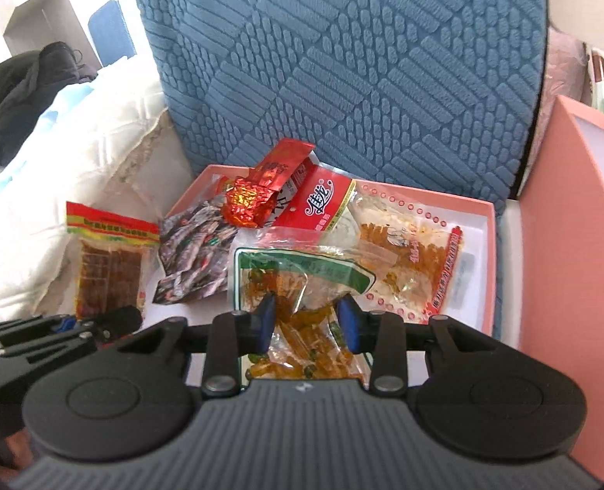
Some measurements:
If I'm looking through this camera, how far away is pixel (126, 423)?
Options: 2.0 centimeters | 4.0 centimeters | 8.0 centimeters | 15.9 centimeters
4.0 centimeters
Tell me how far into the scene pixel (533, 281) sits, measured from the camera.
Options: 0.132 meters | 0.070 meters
0.132 meters
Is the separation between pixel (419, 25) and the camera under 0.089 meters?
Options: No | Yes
No
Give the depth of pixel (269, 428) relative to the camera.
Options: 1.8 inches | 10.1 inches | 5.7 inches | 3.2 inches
1.8 inches
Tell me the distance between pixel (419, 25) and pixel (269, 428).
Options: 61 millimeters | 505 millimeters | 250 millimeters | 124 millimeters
250 millimeters
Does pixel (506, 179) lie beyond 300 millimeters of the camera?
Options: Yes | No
No
